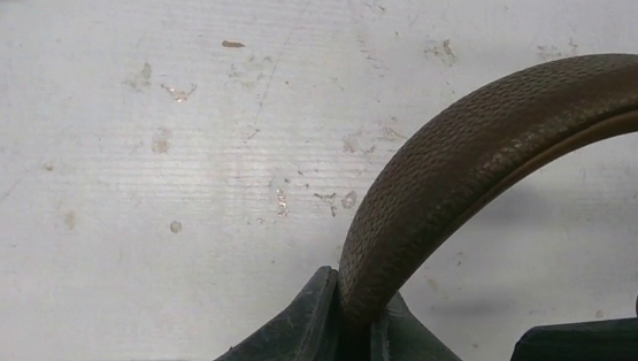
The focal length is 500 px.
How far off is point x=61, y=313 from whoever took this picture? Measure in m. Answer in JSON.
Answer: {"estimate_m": 0.290}
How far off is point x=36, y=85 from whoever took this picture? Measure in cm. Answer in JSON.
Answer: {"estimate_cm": 30.1}
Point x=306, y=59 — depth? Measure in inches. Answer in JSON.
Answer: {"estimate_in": 11.8}
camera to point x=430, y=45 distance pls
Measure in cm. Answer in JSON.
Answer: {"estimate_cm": 30.1}
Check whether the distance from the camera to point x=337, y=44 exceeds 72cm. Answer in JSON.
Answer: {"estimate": false}
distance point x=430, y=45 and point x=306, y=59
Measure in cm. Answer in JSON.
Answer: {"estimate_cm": 7.5}
